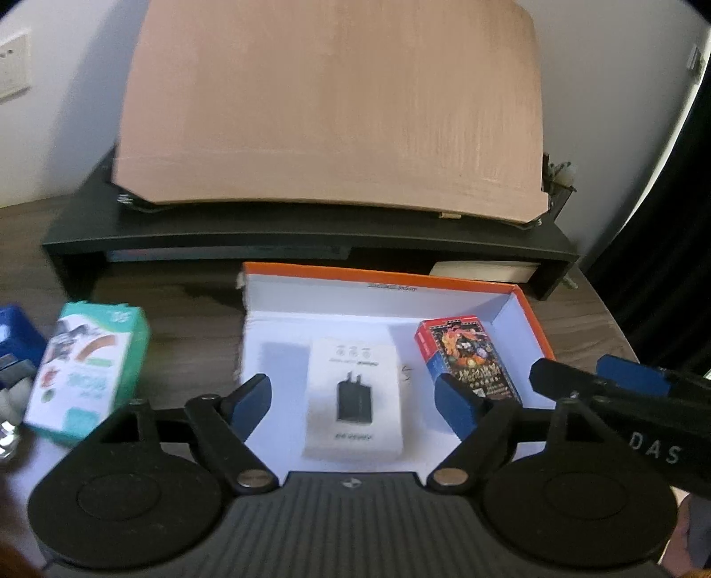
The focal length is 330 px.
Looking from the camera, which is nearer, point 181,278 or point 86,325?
point 86,325

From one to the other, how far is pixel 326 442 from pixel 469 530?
13.7cm

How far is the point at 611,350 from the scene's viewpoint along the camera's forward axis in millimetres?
324

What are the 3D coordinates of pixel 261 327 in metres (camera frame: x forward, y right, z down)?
(0.243, -0.070, 0.018)

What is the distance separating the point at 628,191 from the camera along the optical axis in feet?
1.773

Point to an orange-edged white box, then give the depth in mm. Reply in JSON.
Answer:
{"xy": [529, 311], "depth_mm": 253}

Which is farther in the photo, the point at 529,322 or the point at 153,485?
the point at 529,322

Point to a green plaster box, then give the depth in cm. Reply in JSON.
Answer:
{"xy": [89, 378], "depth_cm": 15.2}

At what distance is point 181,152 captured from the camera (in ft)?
0.619

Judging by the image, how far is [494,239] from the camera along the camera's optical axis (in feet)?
0.857

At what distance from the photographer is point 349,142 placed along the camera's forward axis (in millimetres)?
228

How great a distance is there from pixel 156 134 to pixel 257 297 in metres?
0.146

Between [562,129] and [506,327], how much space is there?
0.392 meters

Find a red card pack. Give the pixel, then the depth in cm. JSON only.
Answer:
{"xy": [467, 356], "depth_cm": 24.0}

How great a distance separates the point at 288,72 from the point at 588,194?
2.055 feet

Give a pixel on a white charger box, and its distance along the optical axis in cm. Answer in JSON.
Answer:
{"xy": [353, 396], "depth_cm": 19.3}

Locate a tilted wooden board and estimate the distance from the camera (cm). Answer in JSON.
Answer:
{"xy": [333, 111], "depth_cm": 21.9}

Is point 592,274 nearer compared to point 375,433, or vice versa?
point 375,433

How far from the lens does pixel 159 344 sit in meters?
0.215

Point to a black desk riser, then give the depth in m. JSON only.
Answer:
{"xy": [311, 240], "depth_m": 0.217}

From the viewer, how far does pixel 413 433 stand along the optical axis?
211 mm

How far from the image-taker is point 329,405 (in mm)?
186

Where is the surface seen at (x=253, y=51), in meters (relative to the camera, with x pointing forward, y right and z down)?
(0.187, -0.076, -0.188)
